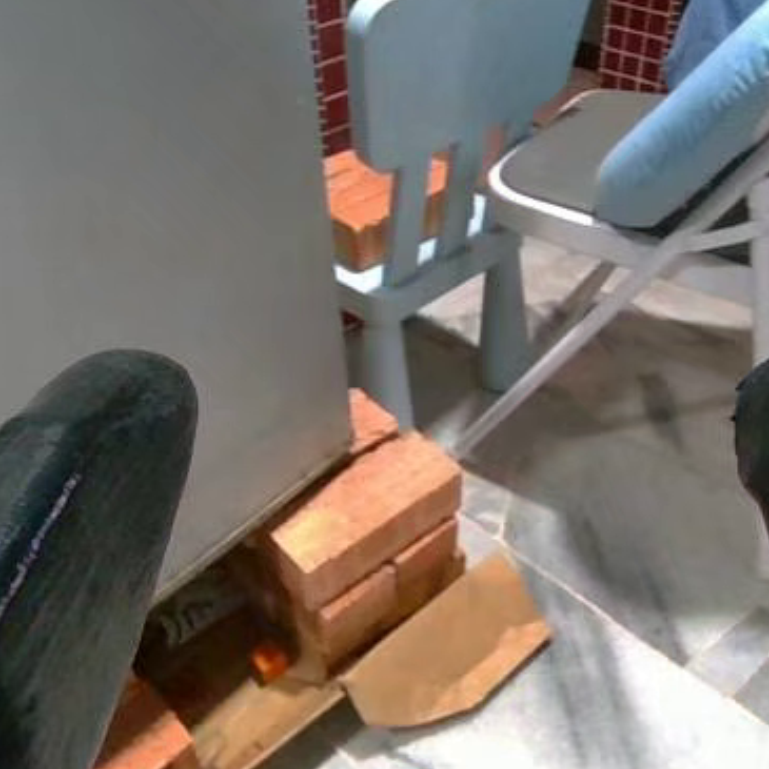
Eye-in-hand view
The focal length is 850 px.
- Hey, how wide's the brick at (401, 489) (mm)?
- Best guess: 101 mm.
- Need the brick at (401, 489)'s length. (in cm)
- That's around 21.2 cm.
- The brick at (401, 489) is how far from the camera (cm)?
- Somewhere near 87.3 cm.
